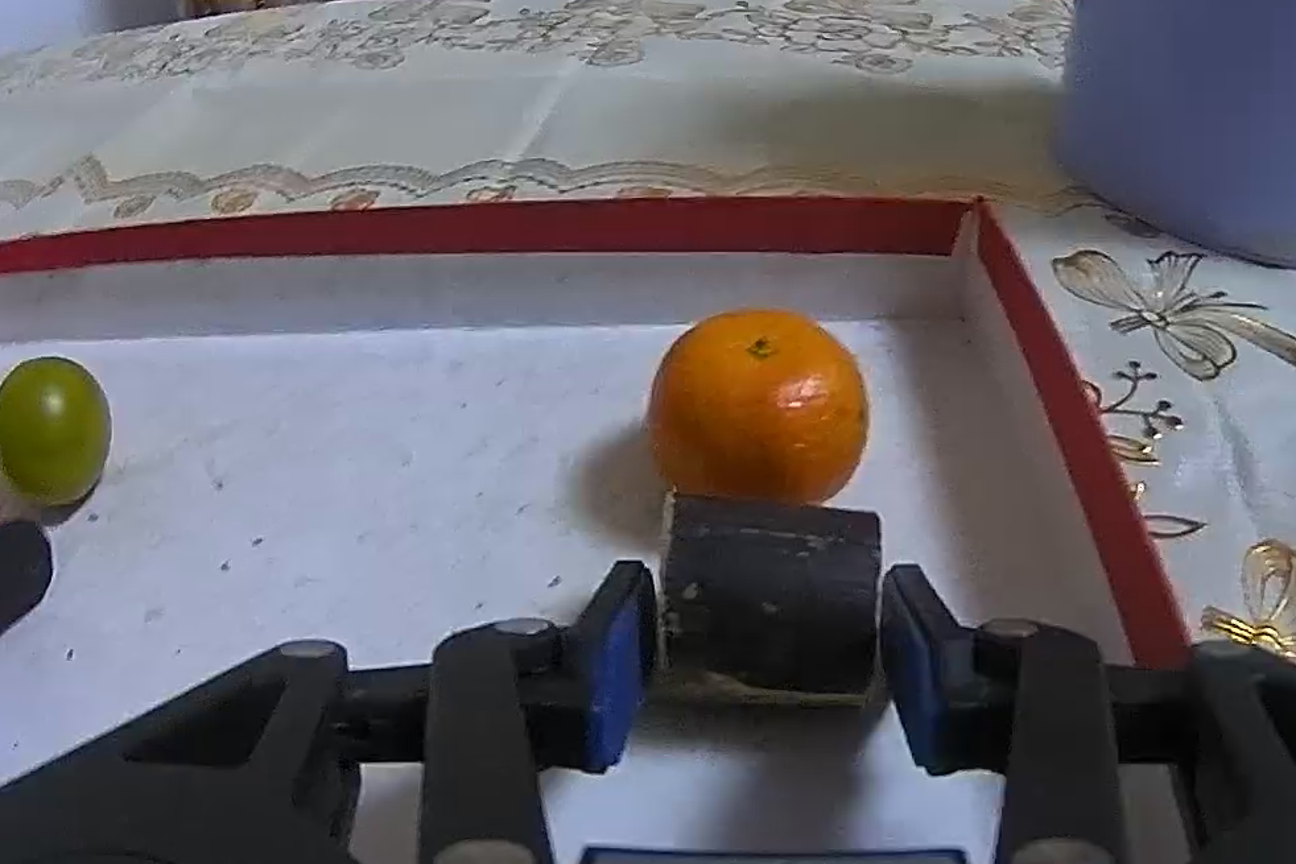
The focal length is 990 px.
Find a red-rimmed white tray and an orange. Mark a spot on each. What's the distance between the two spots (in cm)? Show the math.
Red-rimmed white tray: pixel (379, 421), depth ≈ 21.8 cm
Orange: pixel (760, 397), depth ≈ 17.9 cm
Gap in the image plane ≈ 9.1 cm
Depth gap = 21.8 − 17.9 = 3.9 cm
Total distance = √(gap in the image plane² + depth gap²) = √(9.1² + 3.9²) = 9.9 cm
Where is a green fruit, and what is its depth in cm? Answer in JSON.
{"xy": [49, 421], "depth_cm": 17.8}
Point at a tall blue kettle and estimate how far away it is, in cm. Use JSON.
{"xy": [1280, 28], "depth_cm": 26.0}
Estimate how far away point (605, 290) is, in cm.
24.4
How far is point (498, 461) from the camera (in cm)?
20.8
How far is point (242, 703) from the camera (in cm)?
7.8
